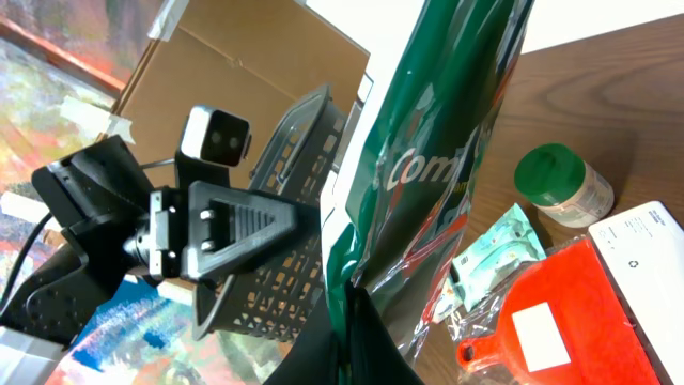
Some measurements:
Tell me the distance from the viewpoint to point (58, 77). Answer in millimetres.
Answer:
It's 831 millimetres away.
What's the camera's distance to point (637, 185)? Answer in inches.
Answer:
The depth is 14.2 inches.
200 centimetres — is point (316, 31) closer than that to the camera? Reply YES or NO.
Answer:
YES.
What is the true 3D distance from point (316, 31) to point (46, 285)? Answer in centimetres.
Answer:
Estimated: 86.6 centimetres.
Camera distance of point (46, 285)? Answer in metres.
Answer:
Approximately 0.270 metres.
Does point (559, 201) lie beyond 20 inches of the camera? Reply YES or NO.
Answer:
NO.
